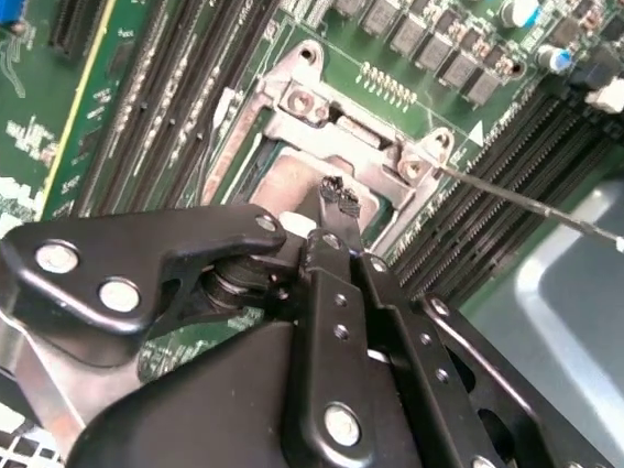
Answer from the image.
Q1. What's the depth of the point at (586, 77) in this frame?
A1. 13.1 cm.

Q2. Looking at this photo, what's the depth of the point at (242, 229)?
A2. 10.6 cm.

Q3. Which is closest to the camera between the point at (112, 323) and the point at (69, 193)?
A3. The point at (112, 323).

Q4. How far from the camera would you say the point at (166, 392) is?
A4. 6.1 cm.

